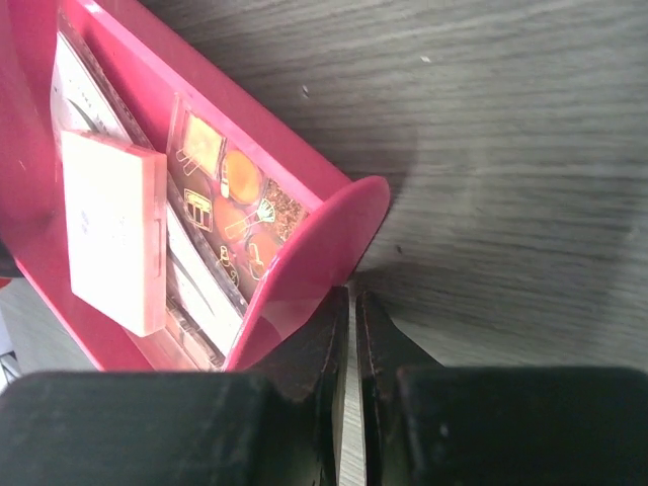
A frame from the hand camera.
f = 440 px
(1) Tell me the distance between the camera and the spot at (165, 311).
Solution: 18.6 cm.
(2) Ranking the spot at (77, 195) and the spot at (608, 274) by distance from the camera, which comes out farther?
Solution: The spot at (77, 195).
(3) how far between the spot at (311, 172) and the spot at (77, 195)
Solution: 11.8 cm.
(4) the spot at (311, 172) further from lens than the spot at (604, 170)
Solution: Yes.
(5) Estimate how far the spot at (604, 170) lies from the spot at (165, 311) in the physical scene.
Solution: 16.5 cm.
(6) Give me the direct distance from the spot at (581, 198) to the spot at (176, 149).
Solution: 13.5 cm.
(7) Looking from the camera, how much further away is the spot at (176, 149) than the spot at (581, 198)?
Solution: 6.9 cm.
